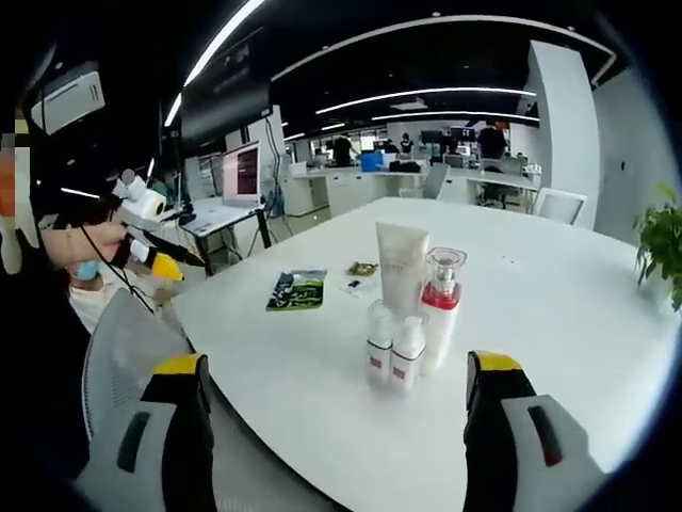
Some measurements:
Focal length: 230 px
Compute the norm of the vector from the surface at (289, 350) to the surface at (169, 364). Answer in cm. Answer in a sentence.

A straight line from the surface at (289, 350) to the surface at (169, 364) would be 27.0 centimeters long.

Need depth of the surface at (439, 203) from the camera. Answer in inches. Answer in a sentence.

Relative to the camera, the surface at (439, 203) sits at a depth of 40.6 inches.

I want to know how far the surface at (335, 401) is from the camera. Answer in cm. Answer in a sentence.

In this image, the depth of the surface at (335, 401) is roughly 23.7 centimeters.

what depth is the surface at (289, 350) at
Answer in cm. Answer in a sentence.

The distance from the camera to the surface at (289, 350) is 32.8 centimeters.

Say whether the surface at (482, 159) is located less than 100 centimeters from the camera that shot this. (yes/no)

no

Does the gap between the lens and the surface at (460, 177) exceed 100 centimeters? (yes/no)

yes

